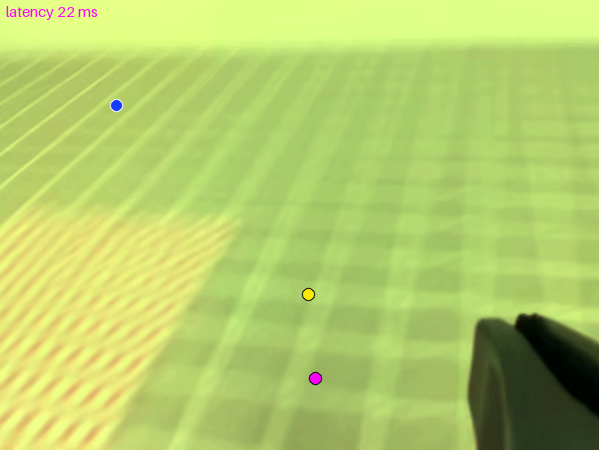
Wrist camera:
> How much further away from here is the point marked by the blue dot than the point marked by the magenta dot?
Approx. 0.295 m
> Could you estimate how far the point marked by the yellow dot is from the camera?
Approx. 0.342 m
